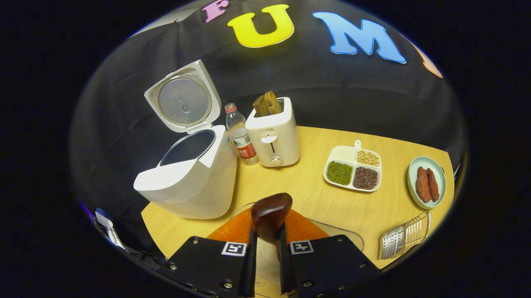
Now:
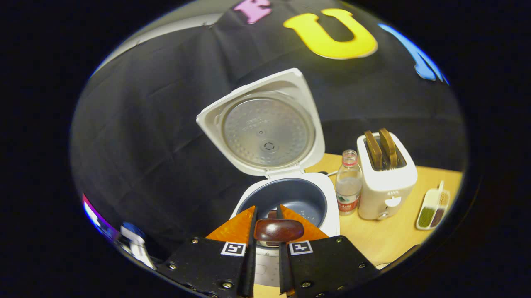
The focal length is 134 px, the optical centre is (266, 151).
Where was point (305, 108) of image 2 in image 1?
[203, 82]
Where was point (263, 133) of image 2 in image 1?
[181, 100]
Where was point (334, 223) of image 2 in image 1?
[212, 148]
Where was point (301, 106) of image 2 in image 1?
[201, 81]
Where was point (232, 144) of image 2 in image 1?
[165, 110]
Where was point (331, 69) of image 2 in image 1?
[252, 55]
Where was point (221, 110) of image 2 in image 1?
[158, 87]
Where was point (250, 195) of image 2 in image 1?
[172, 148]
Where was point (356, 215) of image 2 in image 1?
[259, 164]
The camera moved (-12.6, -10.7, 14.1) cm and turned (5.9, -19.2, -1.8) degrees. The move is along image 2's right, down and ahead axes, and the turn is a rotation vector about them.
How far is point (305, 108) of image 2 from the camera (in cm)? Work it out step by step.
Same point in image 1: (203, 82)
Lens distortion: too large to triangulate
Depth ~ 20.7 cm
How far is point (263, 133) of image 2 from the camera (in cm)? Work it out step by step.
Same point in image 1: (181, 100)
Lens distortion: too large to triangulate
Depth ~ 25.7 cm
